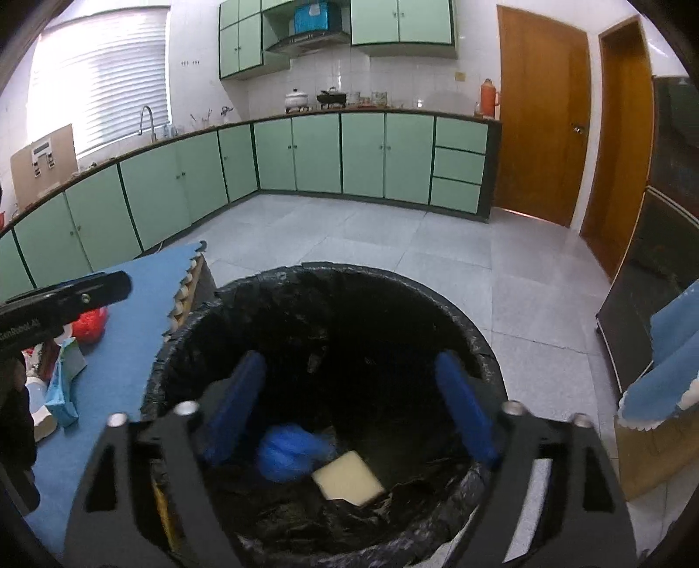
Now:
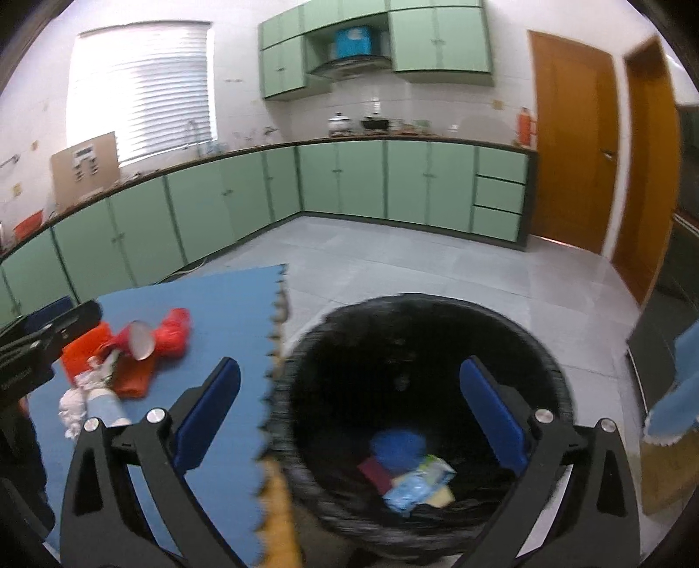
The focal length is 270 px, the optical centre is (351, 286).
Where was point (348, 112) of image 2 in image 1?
[306, 87]
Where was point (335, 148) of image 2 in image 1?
[290, 124]
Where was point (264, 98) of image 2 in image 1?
[222, 79]
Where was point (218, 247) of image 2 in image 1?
[174, 232]
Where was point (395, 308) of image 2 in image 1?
[293, 279]
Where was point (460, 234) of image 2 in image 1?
[419, 207]
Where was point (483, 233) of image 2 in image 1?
[443, 205]
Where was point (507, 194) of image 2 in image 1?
[468, 165]
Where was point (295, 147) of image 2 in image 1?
[251, 125]
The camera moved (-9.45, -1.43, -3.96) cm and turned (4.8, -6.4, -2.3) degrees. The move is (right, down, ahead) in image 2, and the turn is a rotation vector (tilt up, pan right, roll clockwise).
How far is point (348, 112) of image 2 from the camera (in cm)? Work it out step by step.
In image 1: (306, 87)
Lens distortion: too large to triangulate
Estimated depth ~ 233.9 cm
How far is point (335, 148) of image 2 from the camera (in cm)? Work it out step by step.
In image 1: (290, 124)
Lens distortion: too large to triangulate
Estimated depth ~ 210.9 cm
